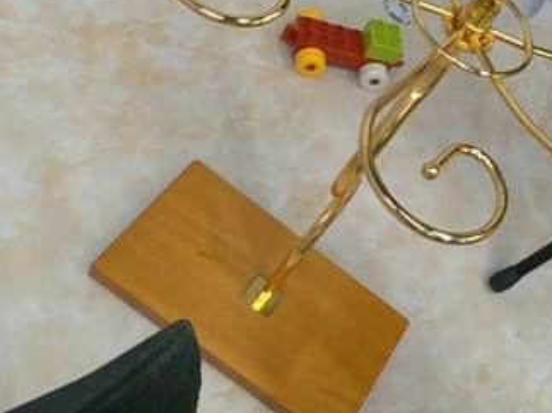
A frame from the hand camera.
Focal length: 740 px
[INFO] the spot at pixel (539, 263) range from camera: 24.4 in
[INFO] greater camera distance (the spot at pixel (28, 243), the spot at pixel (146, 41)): the spot at pixel (146, 41)
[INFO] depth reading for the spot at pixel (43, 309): 20.6 in
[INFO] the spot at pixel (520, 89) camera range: 30.9 in
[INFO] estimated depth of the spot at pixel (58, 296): 20.9 in
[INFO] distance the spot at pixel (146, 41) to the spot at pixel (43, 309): 9.9 in
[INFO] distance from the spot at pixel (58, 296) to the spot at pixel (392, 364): 9.9 in
